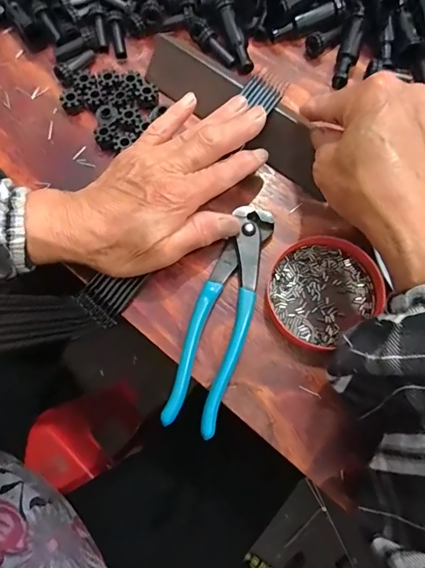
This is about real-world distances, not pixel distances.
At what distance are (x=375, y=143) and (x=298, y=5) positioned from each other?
0.712ft

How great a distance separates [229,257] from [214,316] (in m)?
0.045

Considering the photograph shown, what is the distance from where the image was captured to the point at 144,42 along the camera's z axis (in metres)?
0.358

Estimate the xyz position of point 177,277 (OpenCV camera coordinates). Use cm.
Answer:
(-2.7, -0.5, 29.4)

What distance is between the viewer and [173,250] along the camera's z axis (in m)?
0.267

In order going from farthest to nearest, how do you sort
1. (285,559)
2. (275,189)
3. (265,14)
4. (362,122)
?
(285,559)
(265,14)
(275,189)
(362,122)

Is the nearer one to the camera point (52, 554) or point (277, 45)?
point (52, 554)

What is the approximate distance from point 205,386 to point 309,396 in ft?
0.235

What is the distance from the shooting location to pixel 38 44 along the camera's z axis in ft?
1.181

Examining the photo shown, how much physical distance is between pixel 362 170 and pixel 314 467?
0.620ft

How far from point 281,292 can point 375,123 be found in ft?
0.418

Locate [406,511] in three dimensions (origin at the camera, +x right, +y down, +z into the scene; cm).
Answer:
(9.4, 11.0, 19.0)

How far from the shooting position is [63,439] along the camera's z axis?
529 mm

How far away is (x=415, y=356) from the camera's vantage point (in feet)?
0.551

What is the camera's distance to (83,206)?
266 mm

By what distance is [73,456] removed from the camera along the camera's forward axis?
52.0 cm

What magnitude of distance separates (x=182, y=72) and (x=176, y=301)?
0.198m

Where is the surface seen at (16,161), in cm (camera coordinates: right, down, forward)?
(-16.4, -10.2, 32.8)

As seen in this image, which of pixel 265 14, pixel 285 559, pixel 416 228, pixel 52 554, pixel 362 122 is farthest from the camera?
pixel 285 559

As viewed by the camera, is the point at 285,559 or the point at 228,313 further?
the point at 285,559

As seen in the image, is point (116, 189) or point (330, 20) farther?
point (330, 20)

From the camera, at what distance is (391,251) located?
19.3 cm

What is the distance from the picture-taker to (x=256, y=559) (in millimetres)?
905
